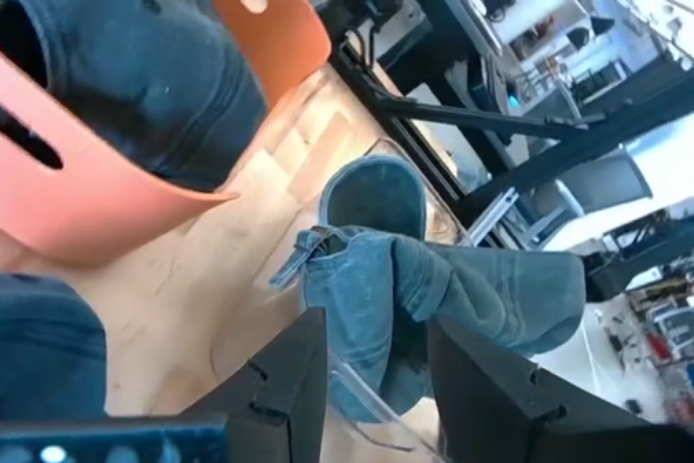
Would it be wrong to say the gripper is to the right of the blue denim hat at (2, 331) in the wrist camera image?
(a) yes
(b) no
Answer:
b
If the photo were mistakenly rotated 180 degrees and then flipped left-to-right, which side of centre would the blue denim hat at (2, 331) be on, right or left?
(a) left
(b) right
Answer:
a
